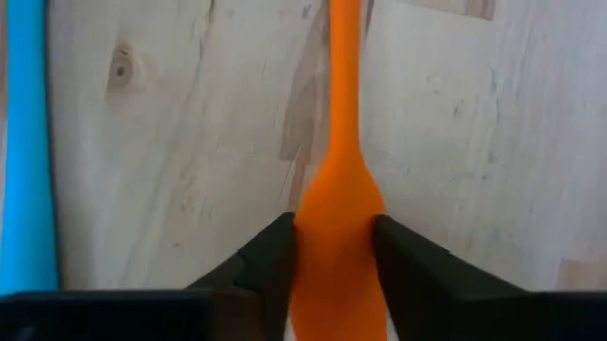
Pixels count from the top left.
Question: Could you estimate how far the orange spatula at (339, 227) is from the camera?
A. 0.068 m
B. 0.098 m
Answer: B

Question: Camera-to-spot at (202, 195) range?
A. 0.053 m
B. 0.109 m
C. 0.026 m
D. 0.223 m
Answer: B

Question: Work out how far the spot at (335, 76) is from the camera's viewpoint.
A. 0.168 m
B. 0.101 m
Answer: B

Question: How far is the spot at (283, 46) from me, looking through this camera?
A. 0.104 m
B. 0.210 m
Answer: A

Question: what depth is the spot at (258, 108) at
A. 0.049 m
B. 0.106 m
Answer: B

